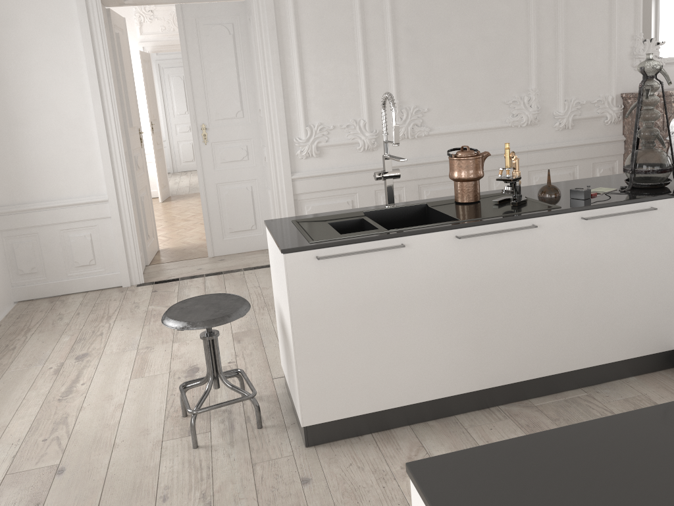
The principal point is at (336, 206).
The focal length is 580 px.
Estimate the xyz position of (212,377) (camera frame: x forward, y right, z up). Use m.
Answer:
(2.68, -0.58, -0.79)

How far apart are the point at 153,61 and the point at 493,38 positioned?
9.84m

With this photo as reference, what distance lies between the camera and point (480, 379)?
2641mm

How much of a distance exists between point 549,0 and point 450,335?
13.8ft

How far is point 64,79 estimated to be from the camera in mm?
4705

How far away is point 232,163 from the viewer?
5691 millimetres

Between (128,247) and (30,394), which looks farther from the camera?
(128,247)

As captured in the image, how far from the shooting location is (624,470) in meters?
0.87

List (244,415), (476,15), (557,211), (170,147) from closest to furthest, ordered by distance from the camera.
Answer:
(557,211) → (244,415) → (476,15) → (170,147)

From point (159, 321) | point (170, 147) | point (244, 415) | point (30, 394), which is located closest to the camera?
point (244, 415)

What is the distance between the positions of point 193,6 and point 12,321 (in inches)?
122

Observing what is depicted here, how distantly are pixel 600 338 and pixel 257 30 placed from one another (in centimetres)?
364

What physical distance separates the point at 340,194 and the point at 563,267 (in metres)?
2.94

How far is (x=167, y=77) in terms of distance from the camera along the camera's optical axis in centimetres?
1343

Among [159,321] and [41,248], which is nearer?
[159,321]

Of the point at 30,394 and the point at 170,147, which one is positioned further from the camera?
the point at 170,147

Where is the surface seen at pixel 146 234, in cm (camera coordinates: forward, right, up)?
(576, -189, -28)

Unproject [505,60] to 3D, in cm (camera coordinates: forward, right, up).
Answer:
(555, 161, 139)

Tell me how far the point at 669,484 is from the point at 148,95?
940 centimetres

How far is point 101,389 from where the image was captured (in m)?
3.20

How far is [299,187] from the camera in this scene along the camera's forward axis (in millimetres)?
5271

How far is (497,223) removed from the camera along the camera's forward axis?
2.53 metres

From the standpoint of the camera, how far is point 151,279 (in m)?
5.22
